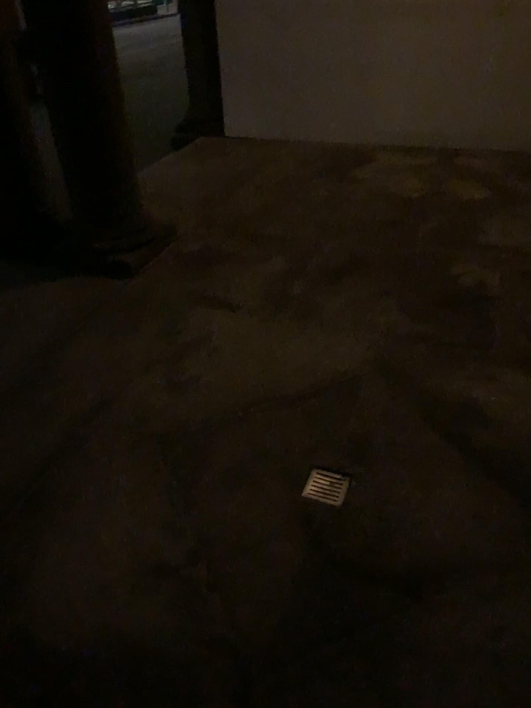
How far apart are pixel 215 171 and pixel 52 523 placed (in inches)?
146

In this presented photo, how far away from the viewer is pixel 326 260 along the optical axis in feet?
11.5

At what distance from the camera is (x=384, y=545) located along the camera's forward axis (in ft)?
5.94

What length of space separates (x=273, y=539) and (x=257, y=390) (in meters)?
0.77

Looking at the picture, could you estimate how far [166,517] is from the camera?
1939 millimetres

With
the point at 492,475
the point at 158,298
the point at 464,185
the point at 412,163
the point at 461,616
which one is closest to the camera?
the point at 461,616

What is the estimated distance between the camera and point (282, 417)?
2336 mm

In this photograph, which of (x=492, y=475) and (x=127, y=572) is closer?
(x=127, y=572)

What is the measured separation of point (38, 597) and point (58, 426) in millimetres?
780

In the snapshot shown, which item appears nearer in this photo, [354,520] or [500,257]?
[354,520]

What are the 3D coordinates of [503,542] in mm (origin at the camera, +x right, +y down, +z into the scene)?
(737, 603, 1802)

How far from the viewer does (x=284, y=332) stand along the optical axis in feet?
9.37

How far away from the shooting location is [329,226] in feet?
12.8

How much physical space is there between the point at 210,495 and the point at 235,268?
1738 mm

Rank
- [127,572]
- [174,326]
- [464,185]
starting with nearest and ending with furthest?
1. [127,572]
2. [174,326]
3. [464,185]

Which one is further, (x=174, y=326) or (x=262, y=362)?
(x=174, y=326)

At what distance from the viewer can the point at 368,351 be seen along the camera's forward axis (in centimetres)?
269

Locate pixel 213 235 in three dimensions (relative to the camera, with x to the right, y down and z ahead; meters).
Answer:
(-0.34, -0.74, 3.87)

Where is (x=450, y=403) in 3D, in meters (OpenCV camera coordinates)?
(0.75, 0.23, 2.35)

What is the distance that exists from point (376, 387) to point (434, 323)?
605 millimetres

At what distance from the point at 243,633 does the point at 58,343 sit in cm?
178

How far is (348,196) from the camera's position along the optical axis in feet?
14.3

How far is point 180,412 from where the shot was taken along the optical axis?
2.38m
